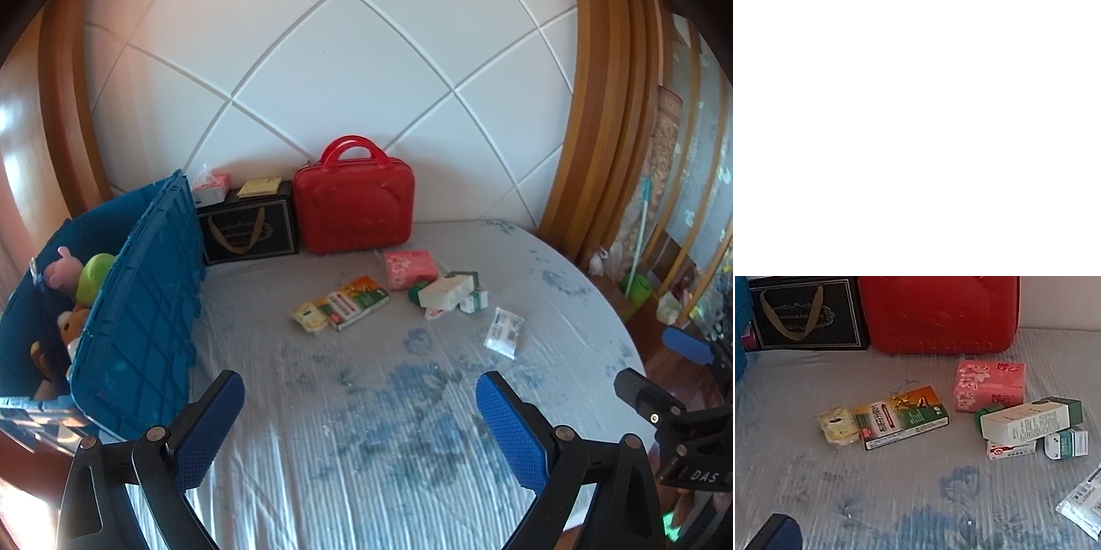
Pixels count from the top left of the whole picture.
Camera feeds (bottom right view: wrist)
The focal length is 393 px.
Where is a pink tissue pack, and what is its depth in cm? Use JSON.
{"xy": [990, 384], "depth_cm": 64.9}
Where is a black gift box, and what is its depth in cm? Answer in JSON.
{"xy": [809, 317], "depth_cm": 77.7}
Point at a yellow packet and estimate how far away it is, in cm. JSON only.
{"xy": [838, 426], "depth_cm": 62.3}
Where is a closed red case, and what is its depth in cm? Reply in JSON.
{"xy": [939, 292], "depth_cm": 68.0}
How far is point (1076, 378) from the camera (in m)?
0.74
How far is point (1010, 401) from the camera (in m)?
0.64
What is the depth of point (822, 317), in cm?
77.9
